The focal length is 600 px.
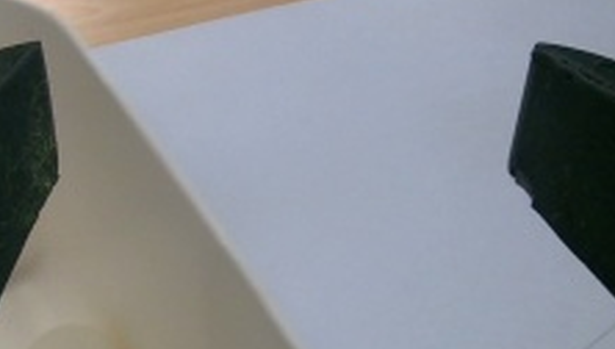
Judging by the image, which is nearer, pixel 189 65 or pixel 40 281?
pixel 40 281

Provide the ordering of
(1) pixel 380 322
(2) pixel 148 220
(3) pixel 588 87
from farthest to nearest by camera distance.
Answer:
(1) pixel 380 322, (2) pixel 148 220, (3) pixel 588 87

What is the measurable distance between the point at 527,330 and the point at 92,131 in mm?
258

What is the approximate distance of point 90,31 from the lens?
1.344 feet

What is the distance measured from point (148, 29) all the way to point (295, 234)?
20.6 cm

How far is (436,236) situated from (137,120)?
24.0 centimetres

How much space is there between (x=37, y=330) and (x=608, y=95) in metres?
0.24

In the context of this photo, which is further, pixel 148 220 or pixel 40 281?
pixel 40 281

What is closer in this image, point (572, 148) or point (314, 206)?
point (572, 148)

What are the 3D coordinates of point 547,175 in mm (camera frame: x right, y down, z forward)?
(38, 0, 102)

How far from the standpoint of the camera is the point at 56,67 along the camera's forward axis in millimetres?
176

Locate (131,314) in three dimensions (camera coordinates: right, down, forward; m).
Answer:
(-0.063, 0.049, 0.211)

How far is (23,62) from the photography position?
88mm

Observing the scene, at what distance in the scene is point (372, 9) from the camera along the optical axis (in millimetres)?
490

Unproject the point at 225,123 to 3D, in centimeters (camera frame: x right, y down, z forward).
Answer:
(-5.1, -3.2, 36.6)

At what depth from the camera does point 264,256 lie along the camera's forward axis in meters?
0.32

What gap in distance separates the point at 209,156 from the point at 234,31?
12.1 cm

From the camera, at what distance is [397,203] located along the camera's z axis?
1.196 feet

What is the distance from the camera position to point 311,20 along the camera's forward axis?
1.503 feet

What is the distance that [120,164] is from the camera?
16.9cm

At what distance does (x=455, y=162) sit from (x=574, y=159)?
12.26 inches

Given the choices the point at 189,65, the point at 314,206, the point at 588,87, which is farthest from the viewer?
the point at 189,65

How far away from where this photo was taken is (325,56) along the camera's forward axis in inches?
17.12
